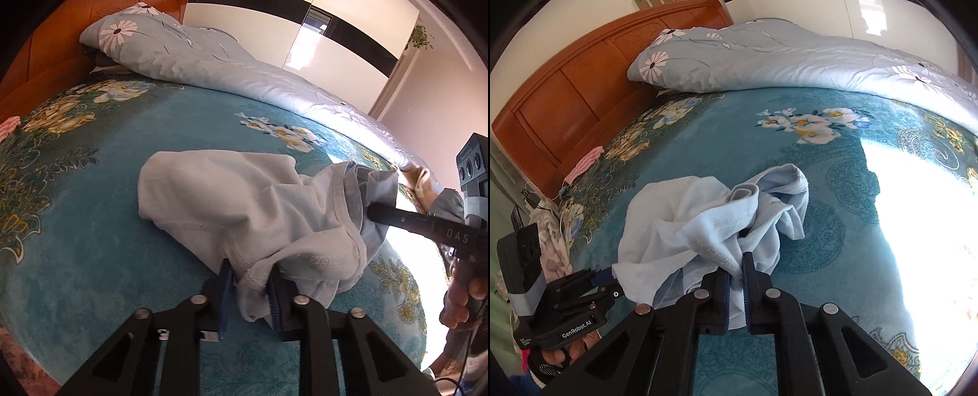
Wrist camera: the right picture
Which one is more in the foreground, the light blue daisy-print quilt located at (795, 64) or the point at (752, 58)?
light blue daisy-print quilt located at (795, 64)

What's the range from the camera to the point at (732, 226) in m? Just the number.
0.119

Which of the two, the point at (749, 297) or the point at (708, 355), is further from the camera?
point at (708, 355)

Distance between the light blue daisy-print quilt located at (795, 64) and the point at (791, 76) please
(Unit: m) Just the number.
0.058

